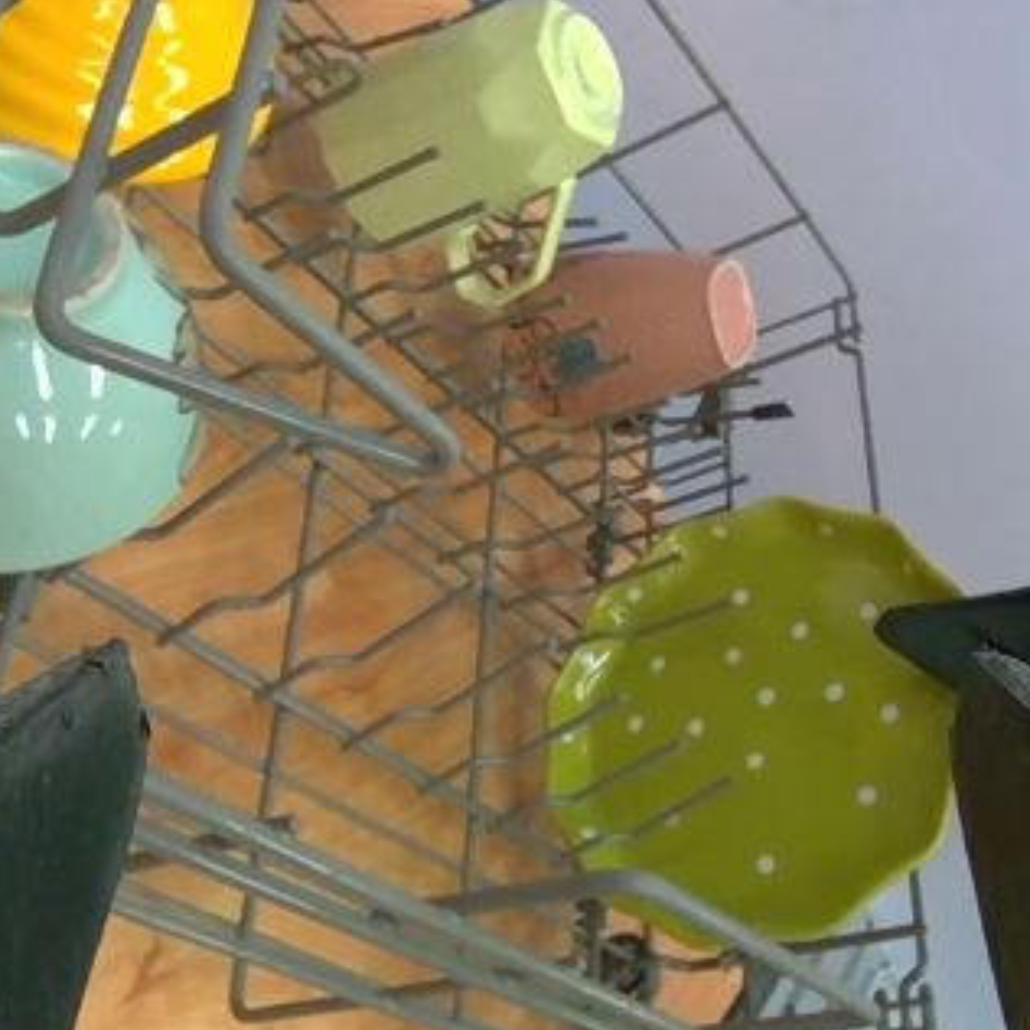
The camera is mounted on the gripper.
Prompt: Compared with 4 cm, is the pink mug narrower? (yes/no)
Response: no

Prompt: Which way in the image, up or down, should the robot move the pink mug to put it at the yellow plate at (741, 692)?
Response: down

